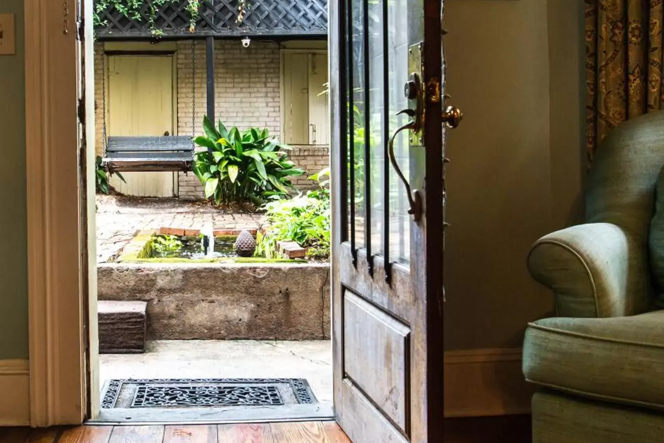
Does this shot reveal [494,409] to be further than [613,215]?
Yes

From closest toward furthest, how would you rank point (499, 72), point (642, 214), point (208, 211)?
point (642, 214)
point (499, 72)
point (208, 211)

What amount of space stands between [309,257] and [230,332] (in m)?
0.66

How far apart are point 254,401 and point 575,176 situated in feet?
4.35

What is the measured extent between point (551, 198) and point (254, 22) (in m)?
6.17

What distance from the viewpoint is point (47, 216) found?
6.35 ft

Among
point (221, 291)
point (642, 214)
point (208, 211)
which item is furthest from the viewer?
point (208, 211)

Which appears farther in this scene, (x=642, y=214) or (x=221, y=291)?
(x=221, y=291)

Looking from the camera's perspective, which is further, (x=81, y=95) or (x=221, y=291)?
(x=221, y=291)

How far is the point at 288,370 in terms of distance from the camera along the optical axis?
9.23 feet

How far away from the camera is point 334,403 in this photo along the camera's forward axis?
2102mm

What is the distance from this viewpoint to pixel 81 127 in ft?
6.46

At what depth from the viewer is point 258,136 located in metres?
6.95

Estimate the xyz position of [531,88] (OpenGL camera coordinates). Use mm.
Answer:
(632, 432, -2125)

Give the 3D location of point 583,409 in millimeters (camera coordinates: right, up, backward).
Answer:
(478, -355, -1359)

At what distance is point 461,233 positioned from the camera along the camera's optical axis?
2.14 m

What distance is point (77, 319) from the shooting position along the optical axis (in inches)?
78.1

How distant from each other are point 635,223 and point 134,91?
934cm

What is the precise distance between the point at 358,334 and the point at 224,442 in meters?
0.51

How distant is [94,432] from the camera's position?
1.97 m

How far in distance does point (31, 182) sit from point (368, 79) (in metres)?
1.07

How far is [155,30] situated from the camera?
754 centimetres

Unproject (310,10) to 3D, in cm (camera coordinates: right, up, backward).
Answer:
(-26, 254, -763)
